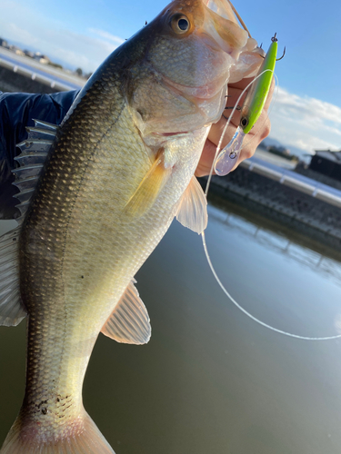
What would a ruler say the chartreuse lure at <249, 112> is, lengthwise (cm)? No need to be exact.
9 centimetres.

